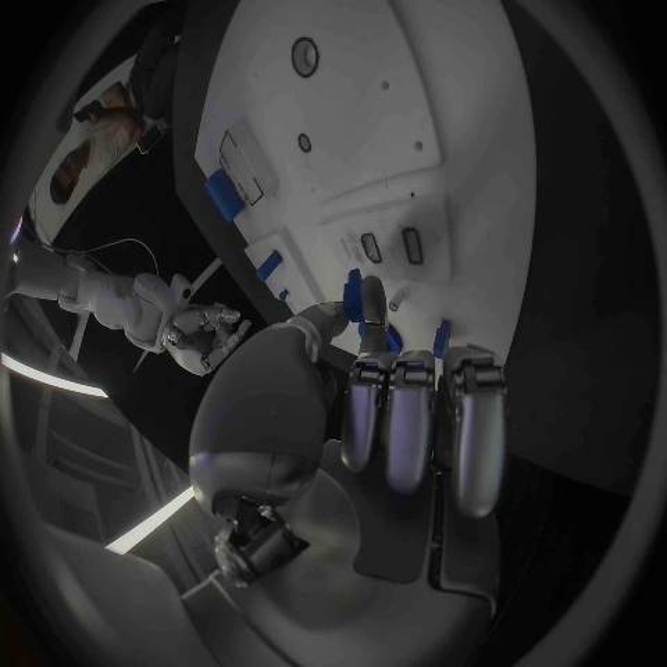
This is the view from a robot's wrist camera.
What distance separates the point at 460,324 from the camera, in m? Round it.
0.14m.
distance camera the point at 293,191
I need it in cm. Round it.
16cm.
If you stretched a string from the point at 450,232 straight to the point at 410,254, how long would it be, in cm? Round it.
3cm.
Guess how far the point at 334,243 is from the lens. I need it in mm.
167mm.
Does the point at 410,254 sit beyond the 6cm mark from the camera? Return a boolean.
True
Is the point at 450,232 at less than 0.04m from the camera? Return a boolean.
False
